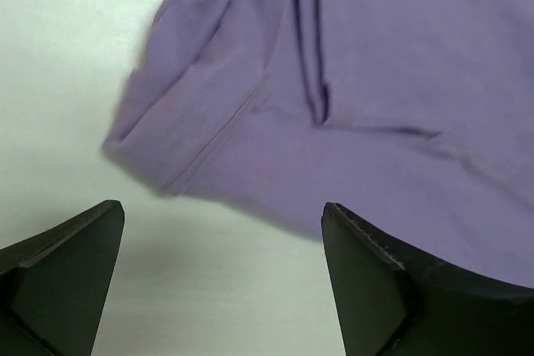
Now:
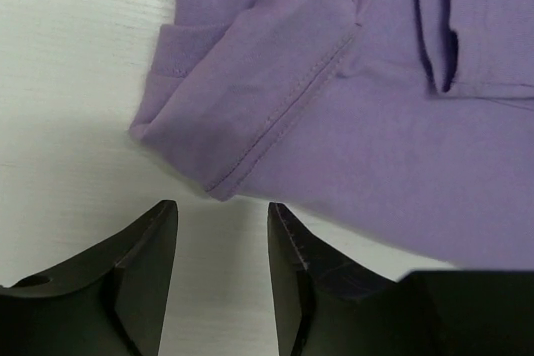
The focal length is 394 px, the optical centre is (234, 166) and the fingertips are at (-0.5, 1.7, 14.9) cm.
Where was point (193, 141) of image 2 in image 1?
[155, 151]
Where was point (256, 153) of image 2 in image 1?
[199, 160]
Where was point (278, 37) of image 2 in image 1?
[215, 81]
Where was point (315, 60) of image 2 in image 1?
[238, 97]
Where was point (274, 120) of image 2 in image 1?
[212, 136]
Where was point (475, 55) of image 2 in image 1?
[340, 100]
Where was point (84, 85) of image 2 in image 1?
[70, 110]
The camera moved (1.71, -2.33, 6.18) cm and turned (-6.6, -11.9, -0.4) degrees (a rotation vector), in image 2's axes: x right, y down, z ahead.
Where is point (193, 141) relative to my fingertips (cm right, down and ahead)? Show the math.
Same point in image 1: (155, 151)
Lens distortion: small
Corrected for the turn = (155, 151) rotated by (6.6, 11.9, 0.4) degrees = (238, 105)
Disparity in x = 238 − 193 = 45 px
Pixels from centre = 238 − 234 = 4 px
Depth = (focal length × move right − pixels from centre × move ahead) ÷ disparity = (394 × 1.71 − 4 × 6.18) ÷ 45 = (673.74 − 24.72) ÷ 45 = 649.02 ÷ 45 = 14.4 cm
Right of the camera = (x − centre x) × depth ÷ focal length = (193 − 234) × 14.4 ÷ 394 = -1.5 cm
Down from the camera = (y − centre y) × depth ÷ focal length = (141 − 166) × 14.4 ÷ 394 = -0.9 cm
From the fingertips = (right, down, depth) − fingertips = (-1.5, -0.9, 14.4) − (-0.5, 1.7, 14.9) = (-1.0, -2.6, -0.5) cm
Is that point where the fingertips would close? no
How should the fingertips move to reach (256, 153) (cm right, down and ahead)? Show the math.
Same point in image 1: (199, 160)
Lens distortion: small
Corrected for the turn = (199, 160) rotated by (6.6, 11.9, 0.4) degrees = (281, 114)
Disparity in y = 114 − 153 = -39 px
Pixels from centre = 114 − 166 = -52 px
Depth = (focal length × move down − pixels from centre × move ahead) ÷ disparity = (394 × (-2.33) − (-52) × 6.18) ÷ (-39) = (-918.02 − (-321.36)) ÷ (-39) = -596.66 ÷ (-39) = 15.3 cm
Right of the camera = (x − centre x) × depth ÷ focal length = (256 − 234) × 15.3 ÷ 394 = 0.9 cm
Down from the camera = (y − centre y) × depth ÷ focal length = (153 − 166) × 15.3 ÷ 394 = -0.5 cm
From the fingertips = (right, down, depth) − fingertips = (0.9, -0.5, 15.3) − (-0.5, 1.7, 14.9) = (1.4, -2.2, 0.4) cm
Is that point where the fingertips would close? no
